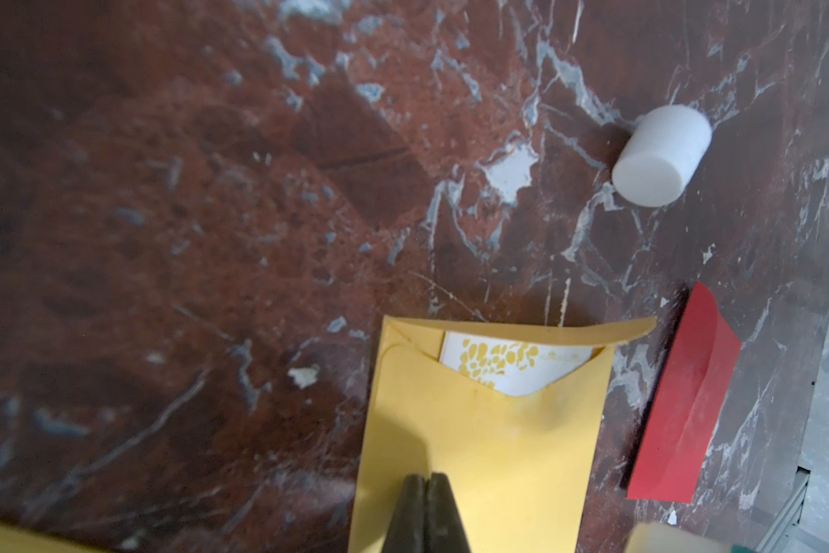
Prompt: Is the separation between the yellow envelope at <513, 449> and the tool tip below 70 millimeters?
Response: yes

